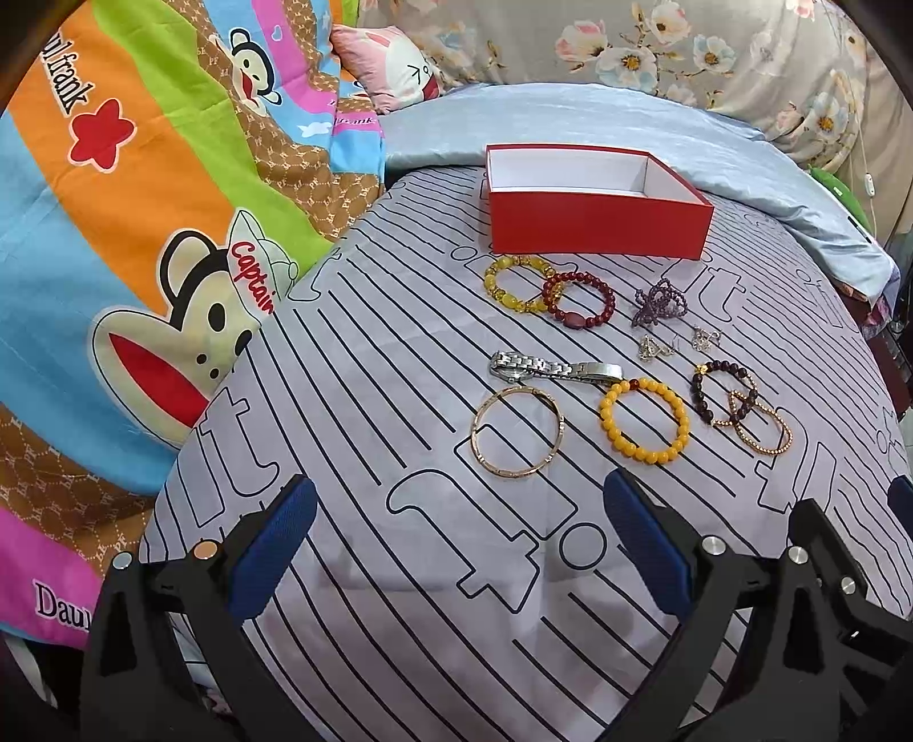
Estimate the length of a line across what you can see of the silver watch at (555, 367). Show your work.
Physical size ≈ 9.0 cm
Edges: (489, 366), (621, 369)
Size in the image = √((621 − 489)² + (369 − 366)²) = 132 px
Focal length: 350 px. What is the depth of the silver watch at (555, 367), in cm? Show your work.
Distance = focal length × physical size ÷ size in the image = 350 × 9.0 ÷ 132 = 23.9 cm
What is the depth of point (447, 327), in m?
0.271
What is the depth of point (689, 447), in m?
0.182
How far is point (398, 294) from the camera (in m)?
0.300
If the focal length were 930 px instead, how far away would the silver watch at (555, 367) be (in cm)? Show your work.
Distance = focal length × physical size ÷ size in the image = 930 × 9.0 ÷ 132 = 63.4 cm
